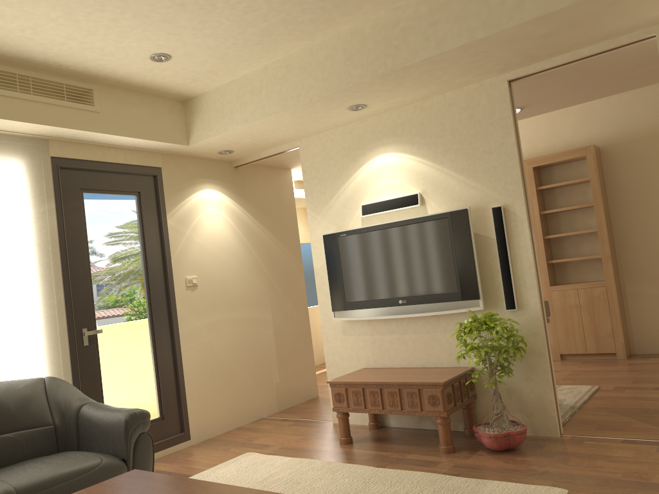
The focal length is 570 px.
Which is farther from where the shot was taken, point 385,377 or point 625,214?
point 625,214

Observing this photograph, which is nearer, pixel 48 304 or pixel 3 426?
pixel 3 426

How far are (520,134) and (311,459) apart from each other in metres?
5.04

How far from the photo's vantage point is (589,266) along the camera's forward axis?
6.84 m

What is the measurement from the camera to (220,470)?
4161mm

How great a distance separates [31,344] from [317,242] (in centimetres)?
242

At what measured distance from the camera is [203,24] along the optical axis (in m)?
3.65

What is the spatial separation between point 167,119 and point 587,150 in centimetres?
465

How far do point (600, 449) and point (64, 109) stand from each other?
170 inches

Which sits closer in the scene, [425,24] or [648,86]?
[425,24]

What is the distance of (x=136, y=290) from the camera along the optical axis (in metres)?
4.81

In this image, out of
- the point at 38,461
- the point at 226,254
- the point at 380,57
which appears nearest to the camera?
the point at 38,461

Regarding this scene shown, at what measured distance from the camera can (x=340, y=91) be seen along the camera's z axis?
4.06m

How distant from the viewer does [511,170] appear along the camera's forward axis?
13.5 ft

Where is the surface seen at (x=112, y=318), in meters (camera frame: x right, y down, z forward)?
(-1.75, 0.57, 4.60)

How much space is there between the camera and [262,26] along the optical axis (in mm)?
3777

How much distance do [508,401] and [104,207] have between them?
3.51 meters

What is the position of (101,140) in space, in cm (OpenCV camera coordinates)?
(-181, -84, 452)

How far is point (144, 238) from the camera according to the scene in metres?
4.91

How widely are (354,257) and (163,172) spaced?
1.89 m

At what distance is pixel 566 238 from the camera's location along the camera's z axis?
6986 mm

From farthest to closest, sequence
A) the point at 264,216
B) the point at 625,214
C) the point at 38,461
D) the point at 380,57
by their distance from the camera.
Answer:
the point at 625,214
the point at 264,216
the point at 380,57
the point at 38,461

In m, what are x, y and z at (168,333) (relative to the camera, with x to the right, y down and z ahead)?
(-1.40, 0.75, 4.97)
